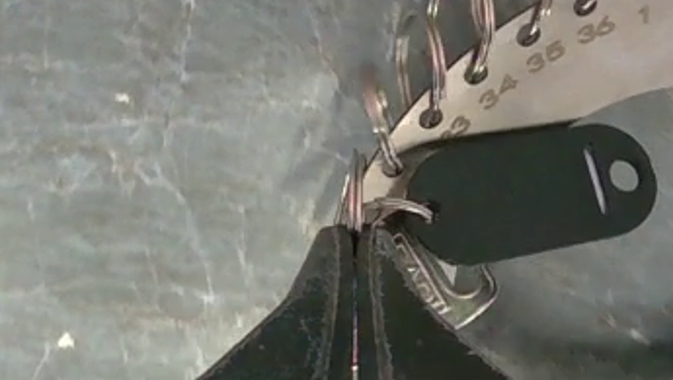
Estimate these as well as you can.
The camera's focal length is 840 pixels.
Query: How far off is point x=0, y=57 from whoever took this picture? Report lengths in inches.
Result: 7.2in
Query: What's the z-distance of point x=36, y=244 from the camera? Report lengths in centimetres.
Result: 20.7cm
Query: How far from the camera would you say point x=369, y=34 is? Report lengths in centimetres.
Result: 17.7cm
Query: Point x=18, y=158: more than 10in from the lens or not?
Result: no
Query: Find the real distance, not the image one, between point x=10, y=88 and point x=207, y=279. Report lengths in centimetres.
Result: 6.5cm
